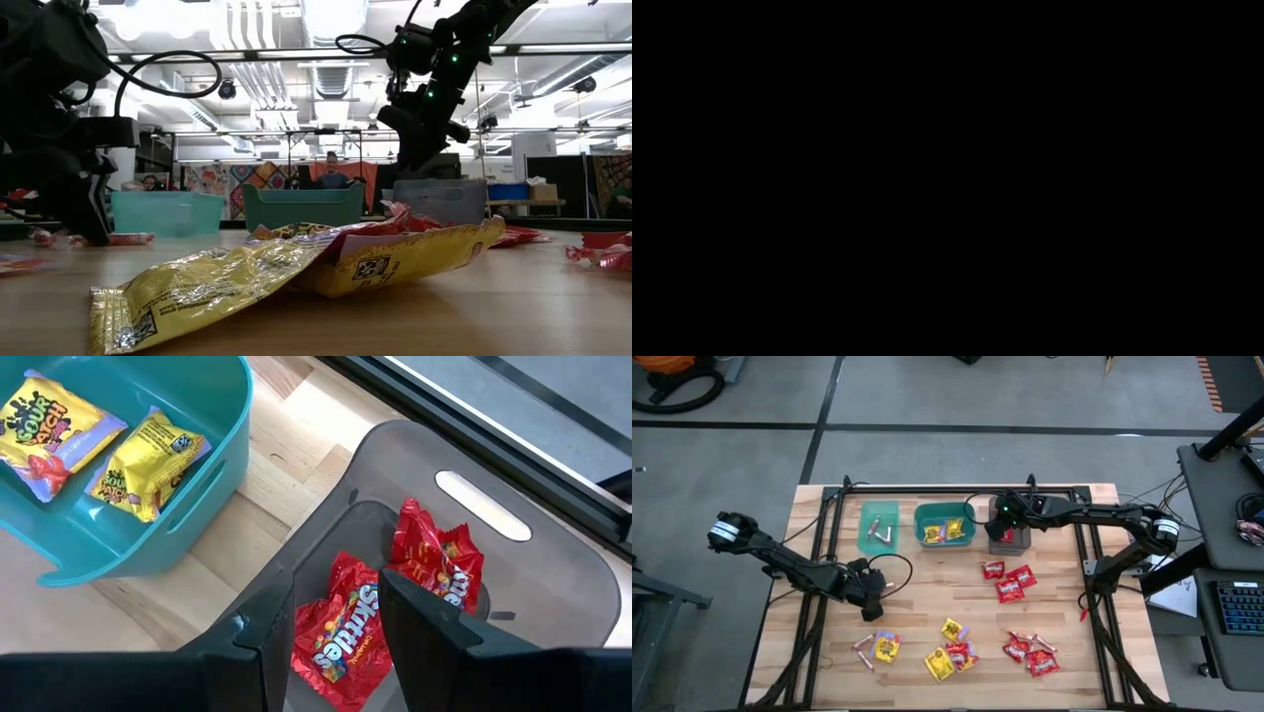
The camera sees the spot at pixel column 171, row 586 at a depth of 21.2 cm.
From the lens, the spot at pixel column 385, row 433 is about 16.1 cm away.
The range from the camera to the grey bin @ column 514, row 568 is 19.1 cm.
The range from the camera to the spot at pixel column 212, row 523 is 22.4 cm.
